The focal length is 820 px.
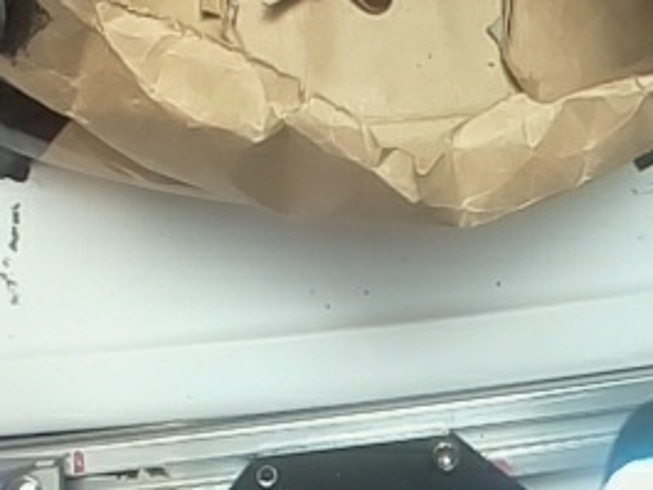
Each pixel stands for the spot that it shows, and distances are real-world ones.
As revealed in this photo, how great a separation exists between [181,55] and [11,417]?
6.83 inches

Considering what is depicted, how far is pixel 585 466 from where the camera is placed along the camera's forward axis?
0.987ft

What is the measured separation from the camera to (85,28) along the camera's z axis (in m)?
0.179

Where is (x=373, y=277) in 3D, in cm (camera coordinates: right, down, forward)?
(1.7, 1.2, 29.8)

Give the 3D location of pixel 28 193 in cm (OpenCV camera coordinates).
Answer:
(-11.0, -1.9, 29.3)

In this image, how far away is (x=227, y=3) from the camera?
29.2 centimetres

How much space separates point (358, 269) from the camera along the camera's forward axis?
11.72 inches

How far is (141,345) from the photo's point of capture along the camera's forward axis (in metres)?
0.294

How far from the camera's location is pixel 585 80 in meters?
0.301

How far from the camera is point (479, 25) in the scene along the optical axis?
303mm

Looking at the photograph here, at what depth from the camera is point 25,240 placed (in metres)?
0.293

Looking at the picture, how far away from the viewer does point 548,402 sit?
30.0 centimetres

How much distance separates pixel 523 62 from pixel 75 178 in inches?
6.74

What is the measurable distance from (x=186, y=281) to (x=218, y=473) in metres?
0.070

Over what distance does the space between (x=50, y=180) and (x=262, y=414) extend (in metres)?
0.115

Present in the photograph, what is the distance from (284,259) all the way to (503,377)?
9.0cm

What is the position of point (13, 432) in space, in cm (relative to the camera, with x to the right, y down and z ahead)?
(-11.4, 6.9, 29.3)

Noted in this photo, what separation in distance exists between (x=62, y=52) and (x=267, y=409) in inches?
6.22
